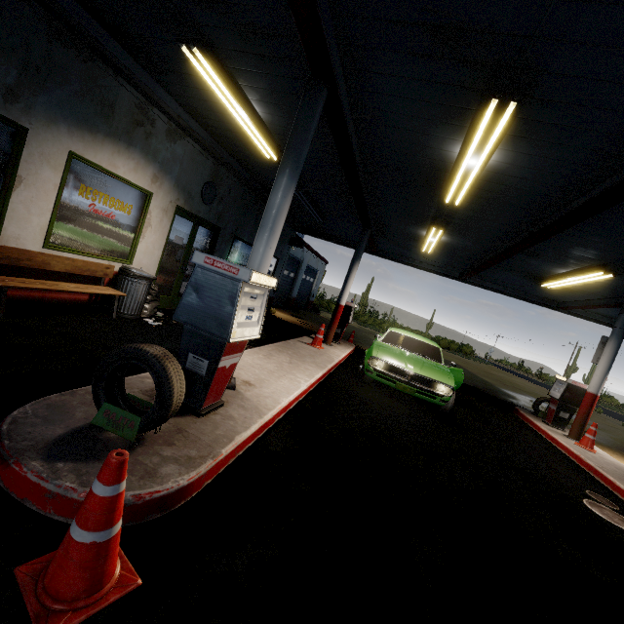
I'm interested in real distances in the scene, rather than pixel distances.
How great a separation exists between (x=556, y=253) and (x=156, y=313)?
9294 millimetres

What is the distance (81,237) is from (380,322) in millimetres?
40597

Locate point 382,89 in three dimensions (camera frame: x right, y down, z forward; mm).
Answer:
(856, -2697, 3777)

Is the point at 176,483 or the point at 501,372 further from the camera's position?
the point at 501,372

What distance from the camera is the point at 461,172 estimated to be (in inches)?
181

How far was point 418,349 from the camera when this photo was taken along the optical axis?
27.0ft

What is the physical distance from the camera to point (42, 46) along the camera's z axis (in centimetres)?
412

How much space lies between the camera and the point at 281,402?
4133 mm

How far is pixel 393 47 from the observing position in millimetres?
3137

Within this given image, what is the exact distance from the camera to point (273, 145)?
632 cm

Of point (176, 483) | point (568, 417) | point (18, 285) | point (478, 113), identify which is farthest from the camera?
point (568, 417)

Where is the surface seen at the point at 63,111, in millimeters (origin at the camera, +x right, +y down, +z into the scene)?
(-3647, -2945, 4586)

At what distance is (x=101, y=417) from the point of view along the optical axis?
2.34 metres

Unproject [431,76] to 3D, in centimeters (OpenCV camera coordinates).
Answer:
(128, -252, 334)

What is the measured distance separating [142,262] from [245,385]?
4.37 meters

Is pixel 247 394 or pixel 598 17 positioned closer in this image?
pixel 598 17

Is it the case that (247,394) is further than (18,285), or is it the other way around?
(18,285)

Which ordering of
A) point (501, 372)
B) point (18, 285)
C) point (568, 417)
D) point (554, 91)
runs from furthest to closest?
point (501, 372) → point (568, 417) → point (18, 285) → point (554, 91)

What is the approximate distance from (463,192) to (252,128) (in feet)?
12.6

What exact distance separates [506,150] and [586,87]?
1267 millimetres

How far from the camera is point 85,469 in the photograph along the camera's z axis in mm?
1979

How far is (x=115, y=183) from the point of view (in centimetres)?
574

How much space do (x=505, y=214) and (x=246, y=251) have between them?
25.7 feet
